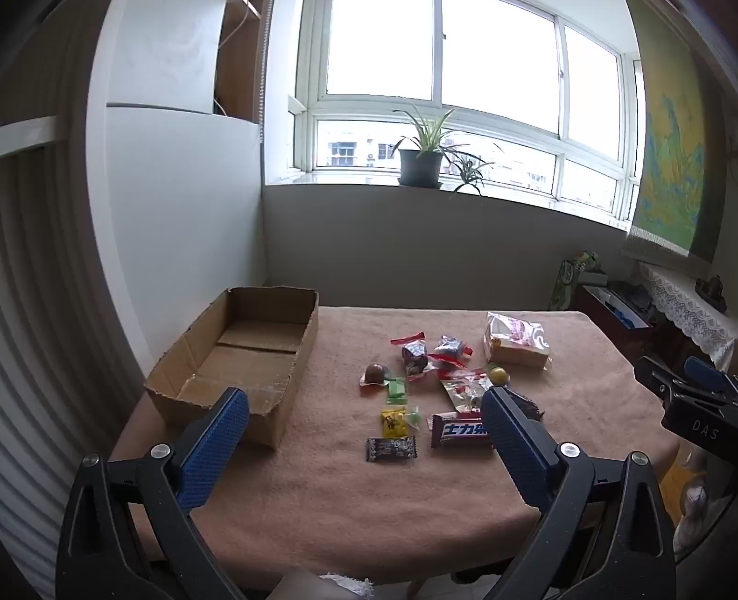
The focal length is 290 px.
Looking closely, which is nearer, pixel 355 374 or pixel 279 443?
pixel 279 443

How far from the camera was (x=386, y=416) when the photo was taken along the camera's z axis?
300 mm

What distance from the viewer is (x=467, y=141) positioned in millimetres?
1380

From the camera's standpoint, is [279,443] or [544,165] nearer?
[279,443]

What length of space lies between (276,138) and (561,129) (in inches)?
66.73

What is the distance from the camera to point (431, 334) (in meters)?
0.459

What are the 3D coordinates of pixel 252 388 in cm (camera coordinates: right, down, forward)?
(-14.5, 11.0, 32.6)

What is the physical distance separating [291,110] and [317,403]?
132.9 cm

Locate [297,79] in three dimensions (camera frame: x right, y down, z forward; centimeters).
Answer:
(-37.2, -117.1, 116.1)

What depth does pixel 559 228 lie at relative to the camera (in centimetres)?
86.5

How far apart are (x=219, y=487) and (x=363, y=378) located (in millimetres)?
223

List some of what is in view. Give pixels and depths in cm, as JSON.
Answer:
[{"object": "dark small bar", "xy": [391, 449], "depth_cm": 25.8}, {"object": "bagged bread slab", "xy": [517, 343], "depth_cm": 38.7}, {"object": "yellow ball", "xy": [499, 375], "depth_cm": 35.4}, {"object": "yellow sachet", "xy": [394, 420], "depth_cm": 29.2}, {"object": "brown ball", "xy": [374, 373], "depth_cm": 35.7}, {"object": "empty cardboard box", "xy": [240, 357], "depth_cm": 37.8}]

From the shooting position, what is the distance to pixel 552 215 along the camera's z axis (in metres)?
0.842

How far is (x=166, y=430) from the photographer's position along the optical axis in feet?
0.816

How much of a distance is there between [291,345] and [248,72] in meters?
0.788

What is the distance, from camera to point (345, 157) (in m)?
1.451

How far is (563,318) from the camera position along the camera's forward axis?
0.514 m

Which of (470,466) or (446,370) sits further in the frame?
(446,370)
